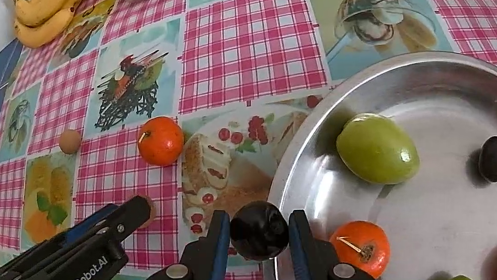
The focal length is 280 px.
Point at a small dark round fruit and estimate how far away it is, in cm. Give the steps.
Location: (258, 227)
Opposite edges: (242, 206), (274, 256)
Apparent span = sqrt((274 - 242)**2 + (256 - 206)**2) = 59 px
Actual span ~ 2.6 cm
Distance from the camera = focal length * actual span / apparent span = 280 * 2.6 / 59 = 12.3 cm
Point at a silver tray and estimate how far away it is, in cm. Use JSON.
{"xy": [448, 223], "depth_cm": 15.1}
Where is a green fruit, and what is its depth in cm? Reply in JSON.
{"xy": [377, 151], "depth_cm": 14.9}
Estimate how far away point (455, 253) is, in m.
0.143
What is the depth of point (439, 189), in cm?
16.0
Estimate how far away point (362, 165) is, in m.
0.156
